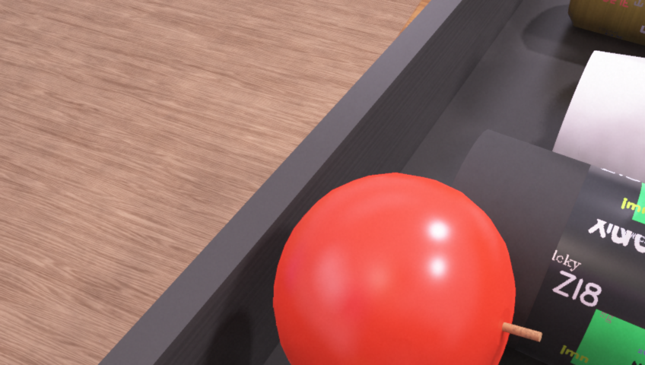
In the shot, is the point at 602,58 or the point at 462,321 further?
the point at 602,58

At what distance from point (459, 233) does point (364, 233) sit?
0.083 ft

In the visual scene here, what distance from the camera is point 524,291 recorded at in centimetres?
22.2

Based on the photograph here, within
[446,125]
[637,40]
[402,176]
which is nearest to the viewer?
[402,176]

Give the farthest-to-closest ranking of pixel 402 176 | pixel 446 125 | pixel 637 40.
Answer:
pixel 637 40 → pixel 446 125 → pixel 402 176

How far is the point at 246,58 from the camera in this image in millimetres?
1683

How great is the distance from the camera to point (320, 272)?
0.569ft

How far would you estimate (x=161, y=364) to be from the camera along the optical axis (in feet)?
0.606

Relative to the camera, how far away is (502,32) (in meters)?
0.438

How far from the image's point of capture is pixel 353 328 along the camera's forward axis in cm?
16.7

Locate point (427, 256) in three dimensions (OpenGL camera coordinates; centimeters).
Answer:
(2.7, -1.9, -16.8)

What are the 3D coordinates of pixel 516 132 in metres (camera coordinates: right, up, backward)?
(0.107, 0.028, -0.364)

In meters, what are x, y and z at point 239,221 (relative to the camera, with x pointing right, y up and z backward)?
(-0.028, -0.013, -0.218)

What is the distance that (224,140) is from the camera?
1.454m

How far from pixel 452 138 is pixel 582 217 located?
0.147 meters

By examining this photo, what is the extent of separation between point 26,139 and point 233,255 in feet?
4.569

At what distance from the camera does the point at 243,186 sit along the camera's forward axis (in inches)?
53.21

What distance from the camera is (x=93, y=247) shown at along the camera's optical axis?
123.2 cm

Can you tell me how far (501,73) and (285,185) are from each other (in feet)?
0.734

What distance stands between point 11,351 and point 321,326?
3.486 feet

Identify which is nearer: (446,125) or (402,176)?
(402,176)

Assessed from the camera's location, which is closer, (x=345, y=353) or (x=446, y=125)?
(x=345, y=353)

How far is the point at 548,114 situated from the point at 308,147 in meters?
0.190
